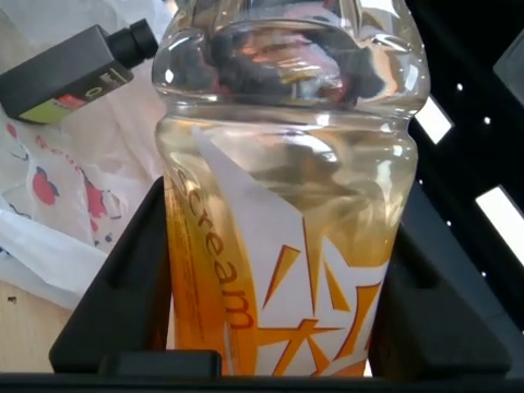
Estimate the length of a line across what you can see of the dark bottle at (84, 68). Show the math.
Physical size ≈ 14.3 cm
Edge pixels: (5, 110), (152, 32)
Size in the image = √((152 - 5)² + (110 - 32)²) = 166 px
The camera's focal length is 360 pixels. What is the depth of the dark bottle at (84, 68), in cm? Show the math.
Distance = focal length · physical size / size in the image = 360 · 14.3 / 166 = 31.0 cm
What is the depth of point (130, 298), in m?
0.076
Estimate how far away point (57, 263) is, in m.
0.203
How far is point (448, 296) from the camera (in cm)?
7.9
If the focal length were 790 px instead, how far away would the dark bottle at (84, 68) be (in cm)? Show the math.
Distance = focal length · physical size / size in the image = 790 · 14.3 / 166 = 68.1 cm
